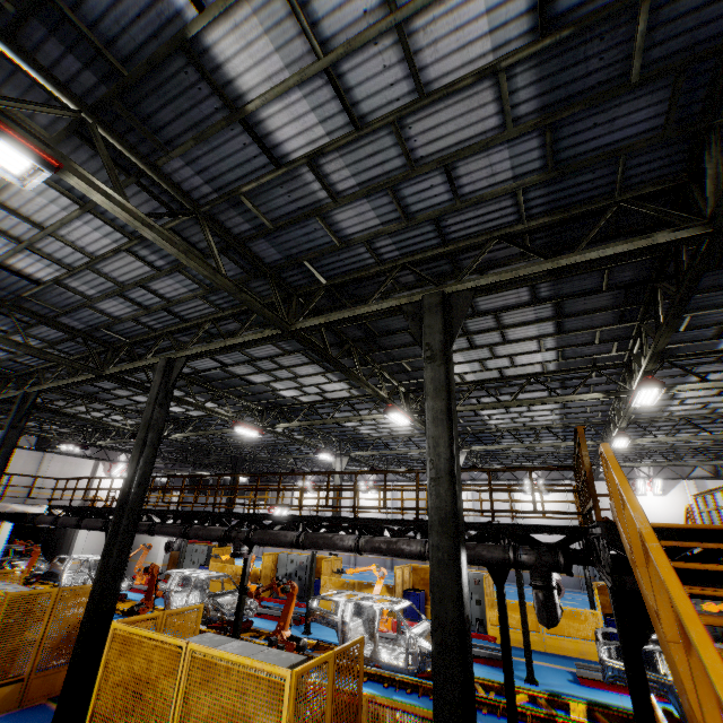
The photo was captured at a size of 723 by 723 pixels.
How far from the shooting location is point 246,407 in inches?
677

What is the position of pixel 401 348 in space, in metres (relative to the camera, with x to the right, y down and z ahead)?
(1.26, -0.41, 11.38)

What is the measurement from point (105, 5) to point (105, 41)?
1.31 feet

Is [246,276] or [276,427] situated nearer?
[246,276]

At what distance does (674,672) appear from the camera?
2875 millimetres

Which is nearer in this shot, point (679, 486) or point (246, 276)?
point (246, 276)

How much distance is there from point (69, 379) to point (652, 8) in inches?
649

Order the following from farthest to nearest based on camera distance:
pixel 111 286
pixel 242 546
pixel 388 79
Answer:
1. pixel 242 546
2. pixel 111 286
3. pixel 388 79

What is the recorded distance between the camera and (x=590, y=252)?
580 centimetres

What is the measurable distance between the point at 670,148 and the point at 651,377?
6597 millimetres

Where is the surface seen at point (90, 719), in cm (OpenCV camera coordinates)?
(-439, 581, 587)

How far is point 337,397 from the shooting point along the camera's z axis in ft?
53.6

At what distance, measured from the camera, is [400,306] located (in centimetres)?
718

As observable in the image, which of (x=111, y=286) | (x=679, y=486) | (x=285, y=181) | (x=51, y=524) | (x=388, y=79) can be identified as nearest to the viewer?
(x=388, y=79)

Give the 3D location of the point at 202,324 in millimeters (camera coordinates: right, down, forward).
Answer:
(-4418, -1022, 10062)

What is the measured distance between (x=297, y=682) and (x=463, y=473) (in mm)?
31801

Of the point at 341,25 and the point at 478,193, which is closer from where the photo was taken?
the point at 341,25

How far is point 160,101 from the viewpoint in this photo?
16.2ft

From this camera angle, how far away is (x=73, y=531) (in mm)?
23094

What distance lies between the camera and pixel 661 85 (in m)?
4.50

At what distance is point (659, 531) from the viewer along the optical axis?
183 inches

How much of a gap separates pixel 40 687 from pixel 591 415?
20973mm

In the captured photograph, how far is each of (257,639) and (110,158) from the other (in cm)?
1422
